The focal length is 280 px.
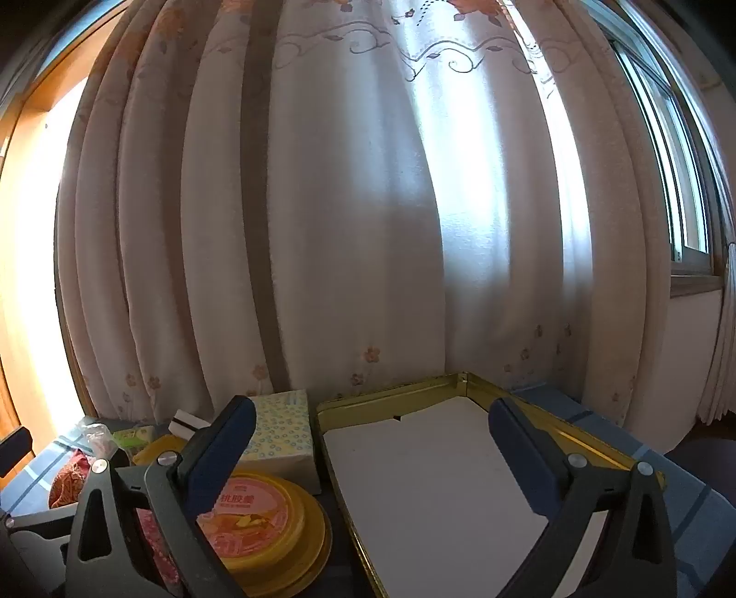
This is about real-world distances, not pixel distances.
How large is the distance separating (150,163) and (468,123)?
1.288 ft

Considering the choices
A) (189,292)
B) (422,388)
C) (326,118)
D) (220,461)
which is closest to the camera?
(220,461)

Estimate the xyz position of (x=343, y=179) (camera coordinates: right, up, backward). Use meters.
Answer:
(-0.029, 0.143, -0.269)

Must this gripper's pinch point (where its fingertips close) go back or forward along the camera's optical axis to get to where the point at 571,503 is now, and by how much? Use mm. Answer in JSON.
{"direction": "back", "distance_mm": 84}

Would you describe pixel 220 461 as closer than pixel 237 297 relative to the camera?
Yes

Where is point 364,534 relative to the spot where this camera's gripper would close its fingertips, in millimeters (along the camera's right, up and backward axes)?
(-6, -122, -33)

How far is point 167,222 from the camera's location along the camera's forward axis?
0.830ft

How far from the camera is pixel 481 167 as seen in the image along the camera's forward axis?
29.2 centimetres

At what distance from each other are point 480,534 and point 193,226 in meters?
0.387

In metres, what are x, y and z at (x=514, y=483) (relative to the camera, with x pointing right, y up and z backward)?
(0.123, -0.143, -0.189)

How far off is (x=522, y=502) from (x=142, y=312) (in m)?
0.425

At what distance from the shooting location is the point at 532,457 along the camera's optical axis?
6.9 cm

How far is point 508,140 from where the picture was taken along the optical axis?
275 millimetres

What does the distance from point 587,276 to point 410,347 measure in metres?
0.301

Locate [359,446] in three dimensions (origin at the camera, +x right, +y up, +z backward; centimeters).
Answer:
(-1.3, -13.4, -27.0)

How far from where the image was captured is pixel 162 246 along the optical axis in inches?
10.04

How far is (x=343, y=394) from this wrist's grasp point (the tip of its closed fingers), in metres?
0.219

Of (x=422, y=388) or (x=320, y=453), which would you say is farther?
(x=422, y=388)

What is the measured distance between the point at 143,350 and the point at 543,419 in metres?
0.448

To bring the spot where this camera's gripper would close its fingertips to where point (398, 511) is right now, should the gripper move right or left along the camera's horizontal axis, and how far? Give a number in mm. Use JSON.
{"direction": "right", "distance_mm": 20}

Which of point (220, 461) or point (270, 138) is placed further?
point (270, 138)

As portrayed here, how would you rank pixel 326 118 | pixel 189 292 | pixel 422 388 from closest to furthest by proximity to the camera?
pixel 326 118 < pixel 189 292 < pixel 422 388

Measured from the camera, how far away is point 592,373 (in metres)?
0.281

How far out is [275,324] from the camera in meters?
0.311

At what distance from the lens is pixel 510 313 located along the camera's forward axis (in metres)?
0.336

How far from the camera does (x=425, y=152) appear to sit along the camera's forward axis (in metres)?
0.287

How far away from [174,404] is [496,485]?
0.389m
